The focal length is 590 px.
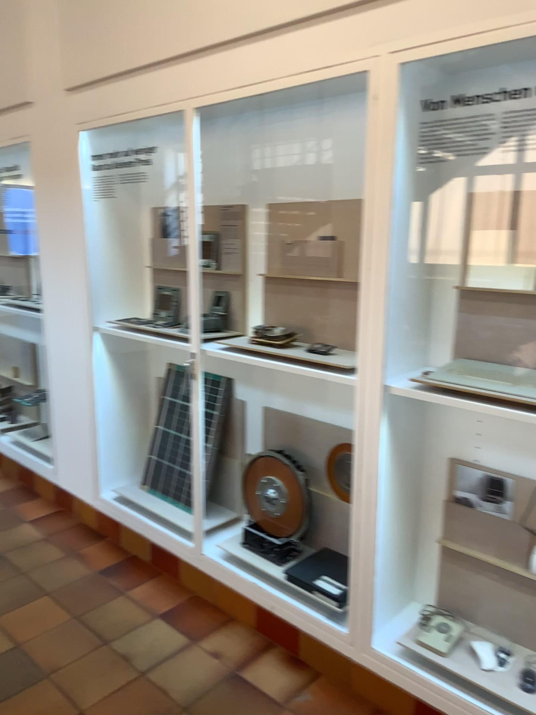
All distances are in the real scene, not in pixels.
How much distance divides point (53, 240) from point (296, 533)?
2035 millimetres

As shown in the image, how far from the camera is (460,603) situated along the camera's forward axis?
223 cm

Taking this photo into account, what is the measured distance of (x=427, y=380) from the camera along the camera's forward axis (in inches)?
75.0

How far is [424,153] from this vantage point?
2090 millimetres

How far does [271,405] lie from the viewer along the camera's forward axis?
9.12 feet

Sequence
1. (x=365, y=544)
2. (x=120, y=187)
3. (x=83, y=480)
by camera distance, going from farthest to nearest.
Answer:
(x=83, y=480)
(x=120, y=187)
(x=365, y=544)

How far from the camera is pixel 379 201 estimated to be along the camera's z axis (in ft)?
6.03

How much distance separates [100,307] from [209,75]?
1.41 m

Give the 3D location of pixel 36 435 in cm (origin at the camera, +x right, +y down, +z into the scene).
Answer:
(-168, 63, 431)

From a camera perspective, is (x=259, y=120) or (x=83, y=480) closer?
(x=259, y=120)

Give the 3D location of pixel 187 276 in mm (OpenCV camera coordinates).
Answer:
(-333, -305, 2475)

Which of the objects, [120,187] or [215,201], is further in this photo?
[120,187]

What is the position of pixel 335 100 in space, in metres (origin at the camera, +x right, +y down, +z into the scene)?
(0.27, -0.98, 2.34)

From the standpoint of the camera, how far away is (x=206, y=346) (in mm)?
2564

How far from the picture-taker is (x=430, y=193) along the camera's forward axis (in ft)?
6.93

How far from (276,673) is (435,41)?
2216mm

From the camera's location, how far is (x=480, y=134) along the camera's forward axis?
77.9 inches

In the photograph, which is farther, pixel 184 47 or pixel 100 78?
pixel 100 78

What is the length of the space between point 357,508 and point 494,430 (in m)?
0.55

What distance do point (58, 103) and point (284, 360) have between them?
6.13 ft

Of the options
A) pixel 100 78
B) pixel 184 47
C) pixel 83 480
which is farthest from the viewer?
pixel 83 480

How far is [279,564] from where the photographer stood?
2584 mm

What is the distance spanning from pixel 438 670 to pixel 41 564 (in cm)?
195
